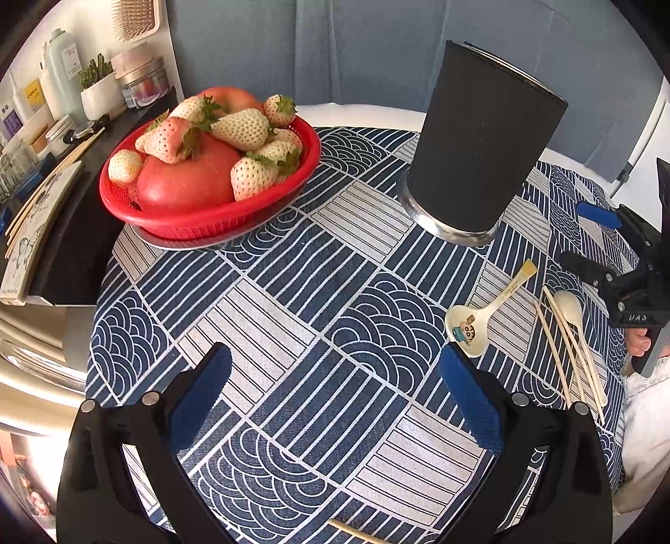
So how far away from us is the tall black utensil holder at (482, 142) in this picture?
Its depth is about 0.141 m.
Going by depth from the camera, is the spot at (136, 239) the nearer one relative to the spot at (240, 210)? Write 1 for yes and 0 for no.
0
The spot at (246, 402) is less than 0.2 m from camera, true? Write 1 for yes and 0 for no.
1
